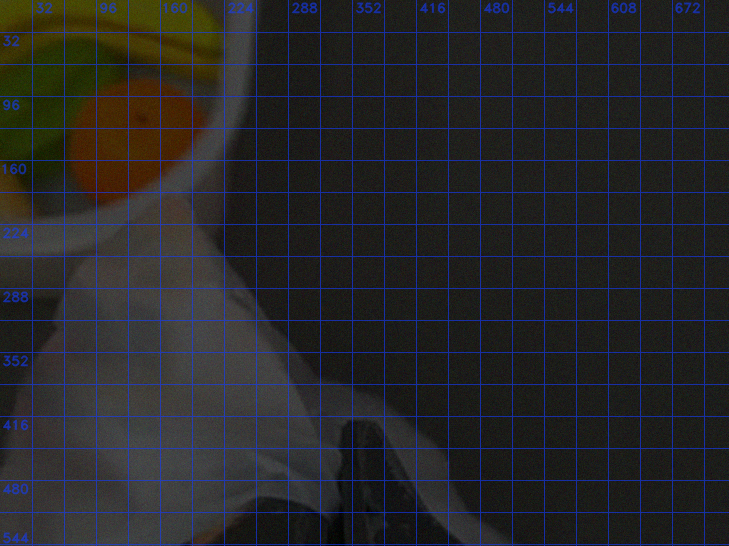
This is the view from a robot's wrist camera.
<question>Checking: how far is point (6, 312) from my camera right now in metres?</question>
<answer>Estimated at 0.596 m.</answer>
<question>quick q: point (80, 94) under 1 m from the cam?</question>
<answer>yes</answer>
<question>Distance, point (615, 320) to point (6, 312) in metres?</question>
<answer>0.342 m</answer>
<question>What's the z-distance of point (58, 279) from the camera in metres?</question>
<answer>I'd say 0.557 m.</answer>
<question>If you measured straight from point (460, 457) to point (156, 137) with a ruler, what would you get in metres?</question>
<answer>It comes to 0.234 m.</answer>
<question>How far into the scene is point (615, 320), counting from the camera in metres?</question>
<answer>It's about 0.601 m away.</answer>
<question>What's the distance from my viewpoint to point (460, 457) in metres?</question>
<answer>Around 0.568 m.</answer>
